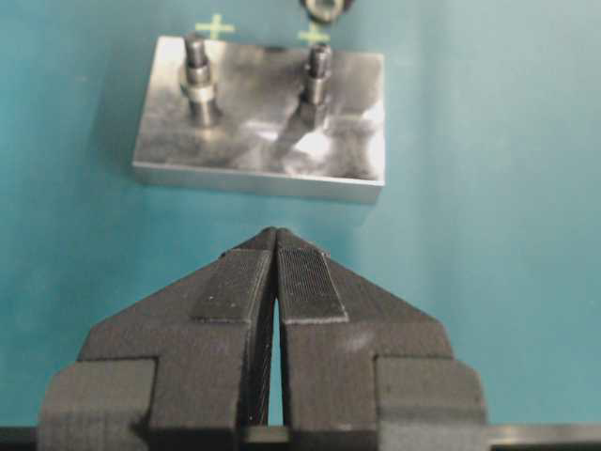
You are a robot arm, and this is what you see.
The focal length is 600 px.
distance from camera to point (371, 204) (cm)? Estimated at 32.8 cm.
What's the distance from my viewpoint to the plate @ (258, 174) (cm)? It's 31.0 cm away.
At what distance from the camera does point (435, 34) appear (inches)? Depth: 15.2 in.
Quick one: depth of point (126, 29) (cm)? It's 37.6 cm away.
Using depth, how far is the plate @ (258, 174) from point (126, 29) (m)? About 0.146 m.
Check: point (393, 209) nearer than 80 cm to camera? yes
